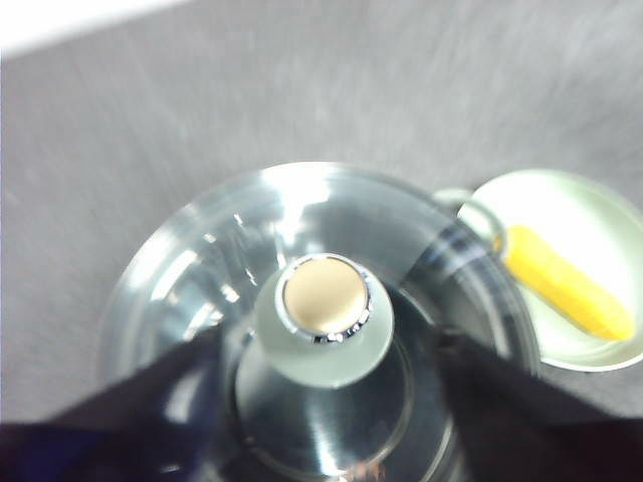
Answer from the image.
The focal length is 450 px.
Projected onto the approach axis, the distance from the fingertips to the corn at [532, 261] comes to 25.6 cm.
Distance from the claw tips to the lid at [343, 236] is estimated at 19.0 cm.
Only counting the approach direction, the plate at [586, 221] is forward of the fingertip plane by 33.0 cm.
